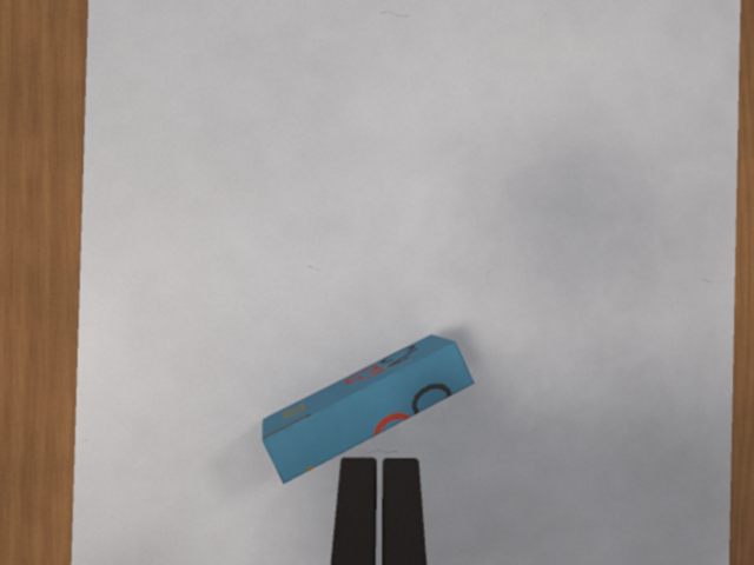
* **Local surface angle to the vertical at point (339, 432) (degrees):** 90°
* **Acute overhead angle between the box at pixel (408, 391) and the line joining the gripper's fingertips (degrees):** 26°
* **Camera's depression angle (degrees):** 79°
